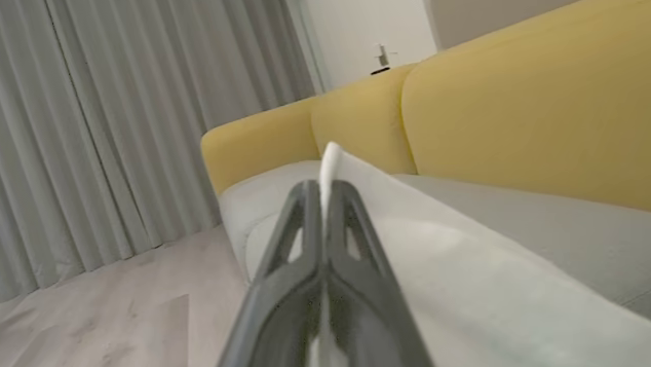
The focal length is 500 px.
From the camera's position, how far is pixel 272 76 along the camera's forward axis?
11.676 feet

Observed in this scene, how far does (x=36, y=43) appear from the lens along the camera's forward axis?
3.129m

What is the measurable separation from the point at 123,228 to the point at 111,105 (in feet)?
2.704

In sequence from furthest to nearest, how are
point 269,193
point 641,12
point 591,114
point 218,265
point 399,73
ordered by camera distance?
point 218,265 → point 269,193 → point 399,73 → point 591,114 → point 641,12

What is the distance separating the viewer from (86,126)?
3.248 meters

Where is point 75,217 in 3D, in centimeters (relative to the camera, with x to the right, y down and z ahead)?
(-163.6, 22.0, 326.5)

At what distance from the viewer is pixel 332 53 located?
2980 millimetres

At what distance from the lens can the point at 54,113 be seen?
3188 mm

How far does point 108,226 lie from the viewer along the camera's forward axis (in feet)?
10.906

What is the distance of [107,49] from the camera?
3.245m

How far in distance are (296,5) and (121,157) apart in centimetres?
155.3

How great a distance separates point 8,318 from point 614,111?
9.963 feet

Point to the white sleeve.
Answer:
[539,364]

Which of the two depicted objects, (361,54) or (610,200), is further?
(361,54)

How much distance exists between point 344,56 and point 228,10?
3.729 feet

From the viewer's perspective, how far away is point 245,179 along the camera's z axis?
2.636m

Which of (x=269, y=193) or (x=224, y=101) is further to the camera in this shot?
(x=224, y=101)

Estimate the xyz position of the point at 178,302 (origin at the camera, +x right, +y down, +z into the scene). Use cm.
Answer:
(-61.5, 49.5, 210.5)
